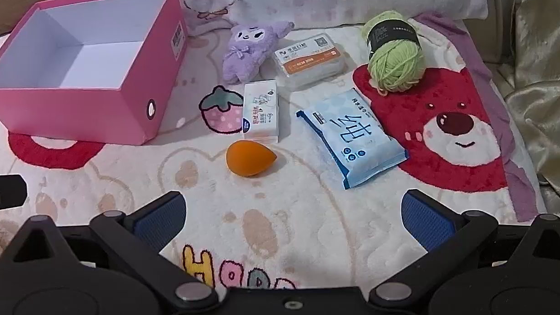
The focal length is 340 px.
Operator: which way should the empty pink box seen at (68, 112) move sideways to be horizontally centered in the image? one word please.
Robot: right
Operator: Relative to where the green yarn ball is in the frame, is the blue wipes pack seen at (352, 139) up or down?
Robot: down
Operator: In this gripper camera view, is the orange egg-shaped sponge too wide to fit between fingers that open to 4cm? Write 1 for yes and 0 for no.
Robot: 1
Operator: When the blue wipes pack seen at (352, 139) is moved to the purple plush, does it go right or left in the photo?
Robot: left
Operator: Would a person carrying the empty pink box seen at (68, 112) over to the orange egg-shaped sponge have to move it toward the right or the left side of the photo?
Robot: right
